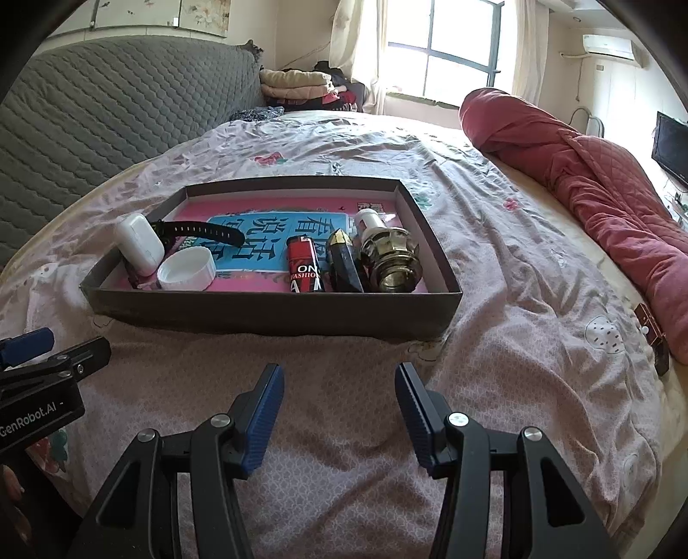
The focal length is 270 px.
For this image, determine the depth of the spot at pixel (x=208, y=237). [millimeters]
232 millimeters
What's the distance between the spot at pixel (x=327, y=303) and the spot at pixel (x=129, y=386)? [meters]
0.145 meters
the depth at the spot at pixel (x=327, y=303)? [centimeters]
14.4 centimeters
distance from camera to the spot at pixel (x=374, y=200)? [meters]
0.315 meters
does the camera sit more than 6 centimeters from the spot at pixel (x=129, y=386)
yes
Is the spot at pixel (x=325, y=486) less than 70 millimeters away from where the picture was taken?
no
